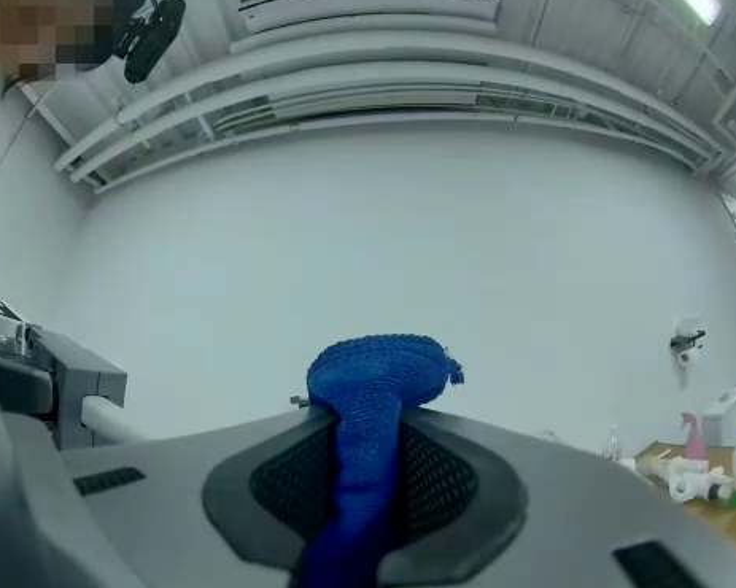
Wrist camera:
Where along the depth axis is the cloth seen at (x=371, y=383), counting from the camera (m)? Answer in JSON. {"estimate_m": 0.092}
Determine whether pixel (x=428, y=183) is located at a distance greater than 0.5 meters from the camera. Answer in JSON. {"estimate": true}
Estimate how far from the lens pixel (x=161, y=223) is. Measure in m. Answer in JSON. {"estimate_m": 1.154}
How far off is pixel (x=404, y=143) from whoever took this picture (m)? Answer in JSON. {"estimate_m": 1.200}
